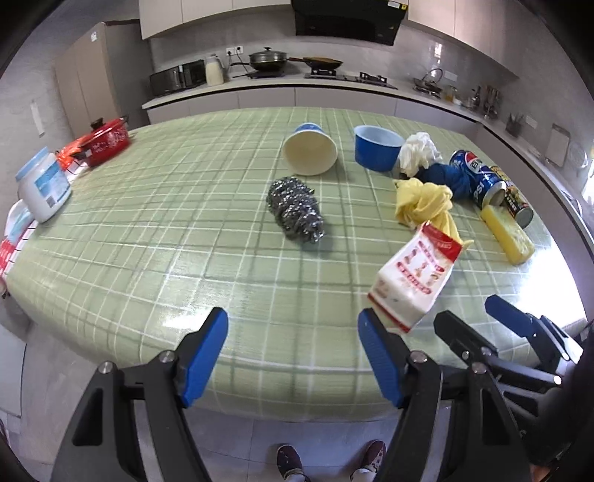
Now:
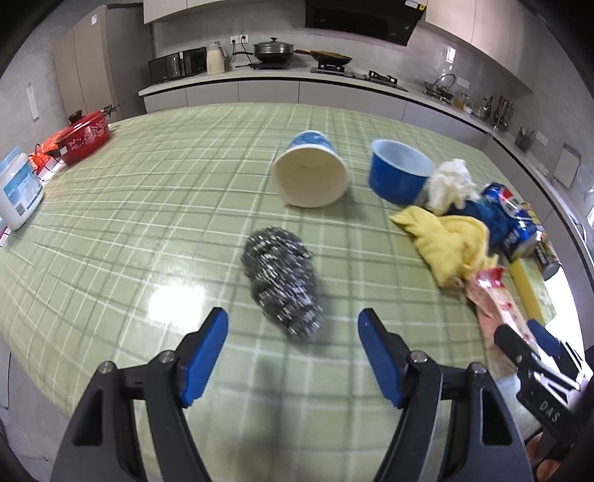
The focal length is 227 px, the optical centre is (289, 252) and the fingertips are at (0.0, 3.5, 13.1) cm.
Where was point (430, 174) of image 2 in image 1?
[400, 145]
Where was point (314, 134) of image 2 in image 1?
[310, 125]
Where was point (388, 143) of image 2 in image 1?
[368, 128]
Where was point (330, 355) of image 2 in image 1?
[334, 258]
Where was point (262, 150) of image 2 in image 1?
[271, 141]
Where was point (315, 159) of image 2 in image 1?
[312, 142]
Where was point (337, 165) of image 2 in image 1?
[329, 144]
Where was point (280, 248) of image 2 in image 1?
[292, 188]
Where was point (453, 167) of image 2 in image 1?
[417, 137]
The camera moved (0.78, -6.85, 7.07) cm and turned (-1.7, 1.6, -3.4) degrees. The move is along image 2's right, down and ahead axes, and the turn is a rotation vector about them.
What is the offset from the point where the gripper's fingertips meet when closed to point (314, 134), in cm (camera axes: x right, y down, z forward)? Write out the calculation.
Same point in image 1: (310, 125)
Lens distortion: too large to triangulate
Depth ≈ 23.1 cm
Right of the camera ≈ 2.8 cm
Down from the camera ≈ -13.4 cm
Offset = (right, down, depth) − fingertips = (2.8, -13.4, 23.1) − (0.0, 3.5, 13.1) = (2.8, -16.9, 10.0) cm
Would closing now pinch that exact spot? no
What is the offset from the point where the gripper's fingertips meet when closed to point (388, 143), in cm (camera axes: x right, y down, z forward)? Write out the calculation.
Same point in image 1: (368, 128)
Lens distortion: too large to triangulate
Depth ≈ 24.5 cm
Right of the camera ≈ 12.6 cm
Down from the camera ≈ -13.9 cm
Offset = (right, down, depth) − fingertips = (12.6, -13.9, 24.5) − (0.0, 3.5, 13.1) = (12.6, -17.4, 11.4) cm
Would closing now pinch that exact spot? no
